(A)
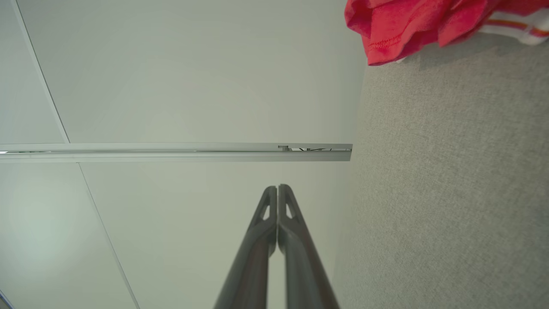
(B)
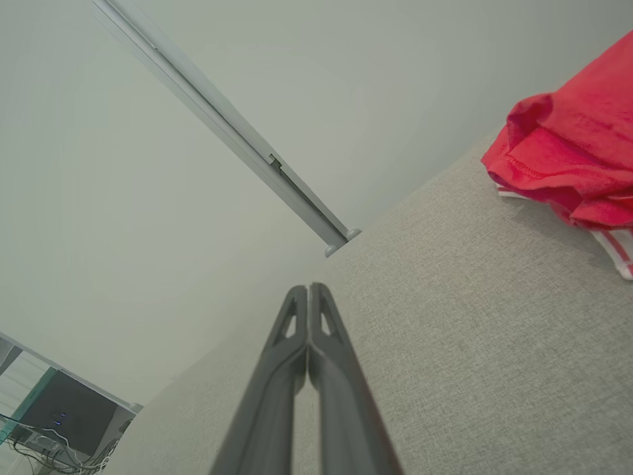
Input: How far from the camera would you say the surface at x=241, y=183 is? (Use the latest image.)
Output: 76.9 cm
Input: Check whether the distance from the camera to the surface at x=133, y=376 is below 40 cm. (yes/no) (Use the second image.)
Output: no
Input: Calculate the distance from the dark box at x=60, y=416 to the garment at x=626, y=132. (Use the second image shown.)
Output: 250.8 cm
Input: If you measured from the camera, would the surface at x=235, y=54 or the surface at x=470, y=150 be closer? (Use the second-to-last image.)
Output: the surface at x=470, y=150
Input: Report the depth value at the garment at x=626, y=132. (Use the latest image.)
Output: 18.7 cm
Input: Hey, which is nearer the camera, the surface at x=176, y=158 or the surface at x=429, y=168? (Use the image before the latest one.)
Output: the surface at x=429, y=168
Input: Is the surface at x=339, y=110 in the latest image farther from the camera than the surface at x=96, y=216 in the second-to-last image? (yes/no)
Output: no
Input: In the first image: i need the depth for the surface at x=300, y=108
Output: 65.8 cm
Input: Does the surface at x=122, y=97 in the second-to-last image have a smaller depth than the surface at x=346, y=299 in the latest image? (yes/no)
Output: no
